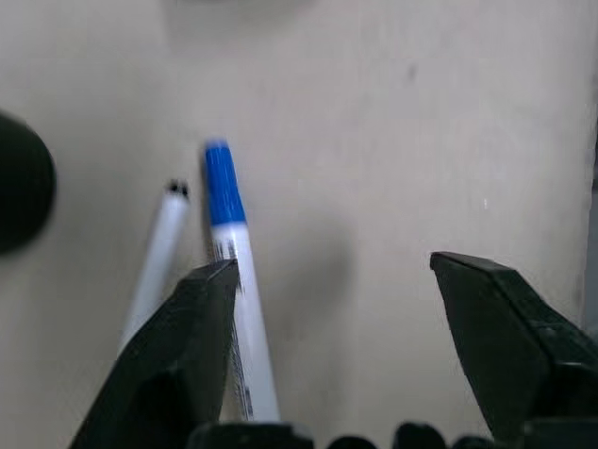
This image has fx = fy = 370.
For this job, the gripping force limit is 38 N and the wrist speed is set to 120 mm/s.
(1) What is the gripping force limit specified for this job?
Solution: The gripping force limit is 38 N.
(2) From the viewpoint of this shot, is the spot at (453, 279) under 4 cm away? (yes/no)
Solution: No.
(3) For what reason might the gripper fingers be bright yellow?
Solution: The gripper fingers are not bright yellow; they are black or very dark.
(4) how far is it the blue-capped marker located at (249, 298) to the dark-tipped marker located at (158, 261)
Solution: Roughly 3.8 cm in a straight line.
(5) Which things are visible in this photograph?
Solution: Two pen-like objects, a dark rounded object at the left edge and two dark gripper fingers are visible over a pale surface.
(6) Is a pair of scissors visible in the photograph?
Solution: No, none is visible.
